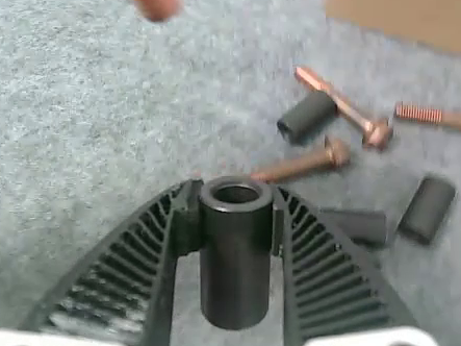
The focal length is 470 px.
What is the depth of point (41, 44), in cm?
32.1
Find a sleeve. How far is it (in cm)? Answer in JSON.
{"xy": [234, 264], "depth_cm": 12.4}
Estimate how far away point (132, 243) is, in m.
0.103
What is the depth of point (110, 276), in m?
0.092
